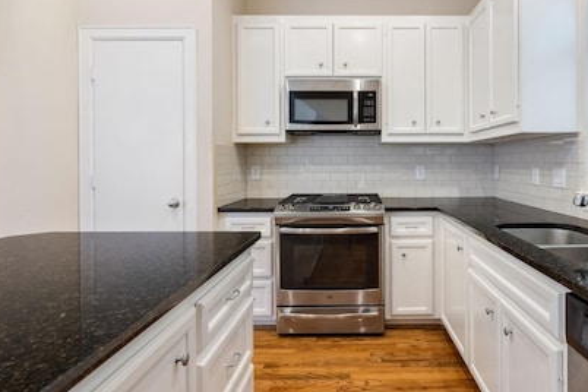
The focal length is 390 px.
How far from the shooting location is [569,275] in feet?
3.38

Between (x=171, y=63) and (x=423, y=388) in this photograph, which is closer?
(x=423, y=388)

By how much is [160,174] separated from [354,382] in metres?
1.91

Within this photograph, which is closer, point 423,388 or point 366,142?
point 423,388

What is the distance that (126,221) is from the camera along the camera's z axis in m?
3.03

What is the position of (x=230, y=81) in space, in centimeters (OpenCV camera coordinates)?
(-48, -92, 323)

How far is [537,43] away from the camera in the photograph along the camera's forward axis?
193 centimetres

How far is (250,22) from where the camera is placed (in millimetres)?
3231

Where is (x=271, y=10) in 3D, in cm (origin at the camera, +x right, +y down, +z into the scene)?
(-18, -167, 354)

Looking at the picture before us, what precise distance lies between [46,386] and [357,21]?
10.2ft

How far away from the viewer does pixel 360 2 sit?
3.41 metres

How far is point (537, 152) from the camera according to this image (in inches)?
94.3

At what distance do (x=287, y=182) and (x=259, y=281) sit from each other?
963mm

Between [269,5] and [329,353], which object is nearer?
[329,353]

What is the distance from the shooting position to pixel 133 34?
9.65 ft

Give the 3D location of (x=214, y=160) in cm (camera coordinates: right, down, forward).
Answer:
(-55, -26, 295)

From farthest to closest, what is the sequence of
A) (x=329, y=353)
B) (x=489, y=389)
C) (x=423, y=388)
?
(x=329, y=353) > (x=423, y=388) > (x=489, y=389)

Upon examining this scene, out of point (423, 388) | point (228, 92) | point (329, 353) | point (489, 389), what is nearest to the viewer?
point (489, 389)

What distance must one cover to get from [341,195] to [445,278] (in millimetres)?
1164

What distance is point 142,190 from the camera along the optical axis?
301 centimetres

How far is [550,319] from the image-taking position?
1.14 metres

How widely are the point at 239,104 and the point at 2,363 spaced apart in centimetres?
278

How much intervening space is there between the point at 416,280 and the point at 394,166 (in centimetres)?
106
